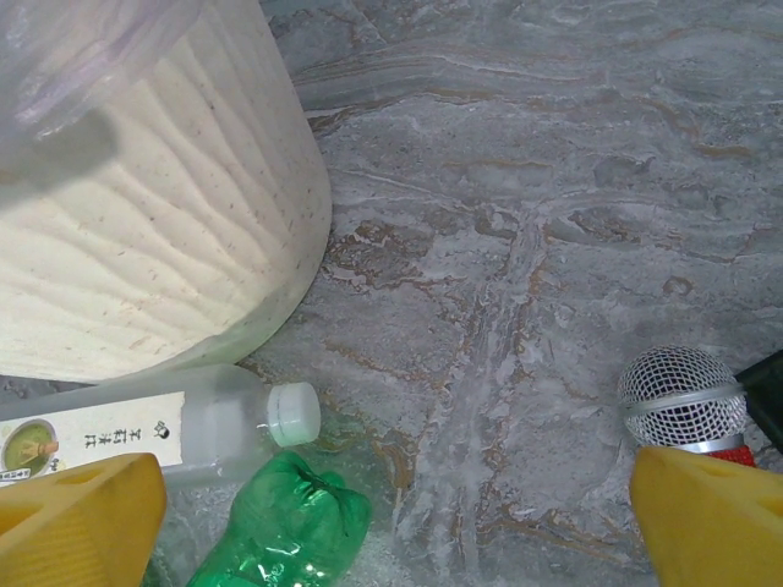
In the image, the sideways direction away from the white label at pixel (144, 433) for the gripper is right.
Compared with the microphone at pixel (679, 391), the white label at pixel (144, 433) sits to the left in the photo.
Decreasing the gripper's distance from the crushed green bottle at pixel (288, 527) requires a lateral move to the left.
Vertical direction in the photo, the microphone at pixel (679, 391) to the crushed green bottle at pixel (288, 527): down.
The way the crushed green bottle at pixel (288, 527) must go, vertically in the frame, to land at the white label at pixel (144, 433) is up.
